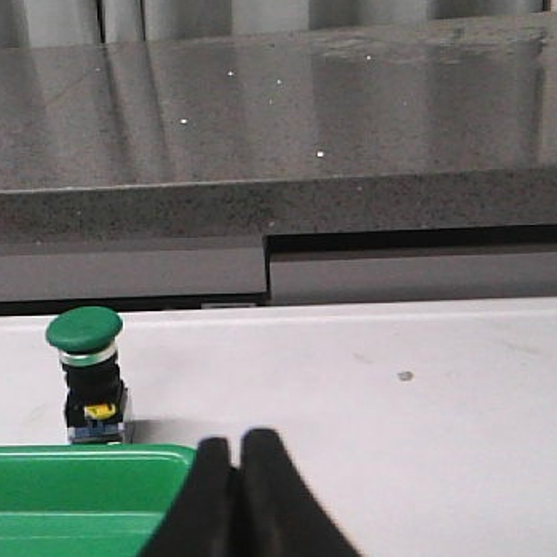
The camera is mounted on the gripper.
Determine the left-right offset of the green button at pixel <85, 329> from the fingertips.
left by 0.077 metres
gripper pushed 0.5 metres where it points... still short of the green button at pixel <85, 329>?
no
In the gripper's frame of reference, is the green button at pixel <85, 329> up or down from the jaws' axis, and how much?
down by 0.089 metres
